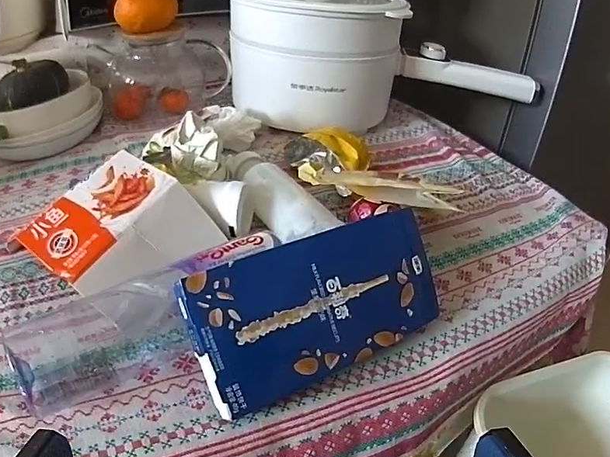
For reaching the bottle seen at column 284, row 205, does the box seen at column 276, row 320 go up or down in the picture? Answer: Up
With fingers that open to 9 inches, is the box seen at column 276, row 320 too wide for the gripper to close around it? Answer: No
